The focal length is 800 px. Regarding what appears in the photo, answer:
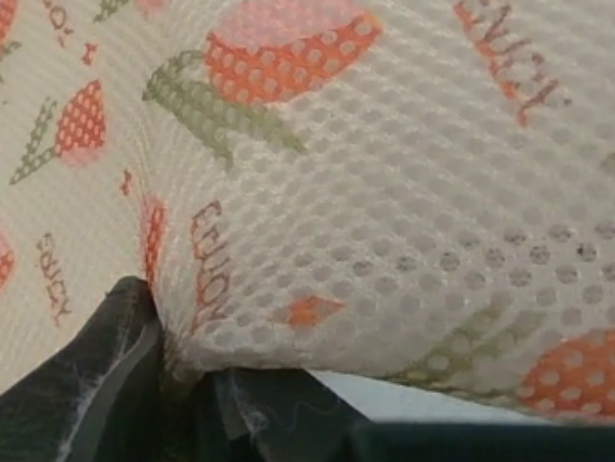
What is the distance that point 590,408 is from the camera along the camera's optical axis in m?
0.098

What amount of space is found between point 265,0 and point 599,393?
70mm

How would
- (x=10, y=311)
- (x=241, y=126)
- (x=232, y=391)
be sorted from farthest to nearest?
(x=10, y=311) → (x=241, y=126) → (x=232, y=391)

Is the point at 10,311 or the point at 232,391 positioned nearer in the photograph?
the point at 232,391

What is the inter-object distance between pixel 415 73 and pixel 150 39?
59mm

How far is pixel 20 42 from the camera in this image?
0.613 feet

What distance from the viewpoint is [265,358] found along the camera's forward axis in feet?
0.324

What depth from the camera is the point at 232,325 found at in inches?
3.98

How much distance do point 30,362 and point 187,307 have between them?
0.282ft

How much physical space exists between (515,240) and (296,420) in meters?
0.035

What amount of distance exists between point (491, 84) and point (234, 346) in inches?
1.79

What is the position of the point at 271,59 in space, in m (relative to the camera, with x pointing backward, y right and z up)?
(-0.115, -0.006, 0.025)

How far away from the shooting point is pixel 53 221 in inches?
6.86

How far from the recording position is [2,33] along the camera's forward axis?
19.3 cm

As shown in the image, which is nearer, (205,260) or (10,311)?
(205,260)

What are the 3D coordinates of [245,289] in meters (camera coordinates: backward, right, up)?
(-0.102, -0.008, -0.007)

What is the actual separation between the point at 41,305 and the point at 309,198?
9.5cm

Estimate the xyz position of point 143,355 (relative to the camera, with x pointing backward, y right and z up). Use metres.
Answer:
(-0.098, -0.021, -0.016)

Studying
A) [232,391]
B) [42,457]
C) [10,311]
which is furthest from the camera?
[10,311]

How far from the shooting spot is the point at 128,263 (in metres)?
0.156

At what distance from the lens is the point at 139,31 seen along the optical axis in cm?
14.7

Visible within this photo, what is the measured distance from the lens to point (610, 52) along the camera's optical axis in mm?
98

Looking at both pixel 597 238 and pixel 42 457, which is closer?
pixel 42 457
